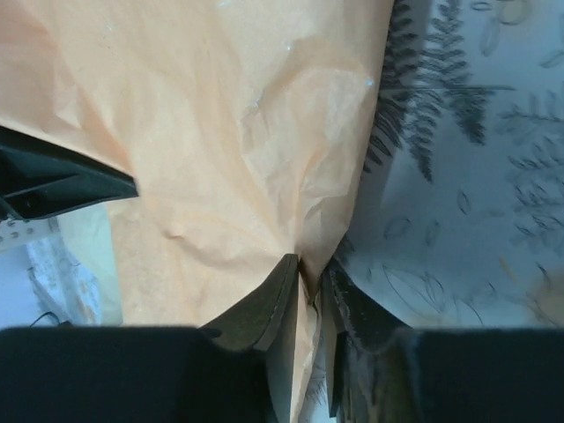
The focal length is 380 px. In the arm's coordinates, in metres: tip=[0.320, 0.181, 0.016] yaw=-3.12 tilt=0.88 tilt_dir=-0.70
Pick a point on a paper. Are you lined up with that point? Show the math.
Paper: at (517, 228)
Spot straight below the gripper: (331, 252)
Gap right in the picture ≈ 0.067 m
Gap up in the picture ≈ 0.028 m
Picture right, in the arm's axes = (cos(yaw), sin(yaw)) = (cos(-3.12), sin(-3.12)) = (-1.000, -0.022)
Picture up, in the arm's axes = (-sin(yaw), cos(yaw)) = (0.022, -1.000)
Move = gap right · picture right + gap up · picture up = 0.067 · (-1.000, -0.022) + 0.028 · (0.022, -1.000) = (-0.066, -0.029) m
Target = tip + move = (0.320, 0.181) + (-0.066, -0.029) = (0.254, 0.152) m
Length of the move = √((-0.066)² + (-0.029)²) = 0.072 m
Lined up (within 0.02 m)? 0.072 ≥ 0.02, so no
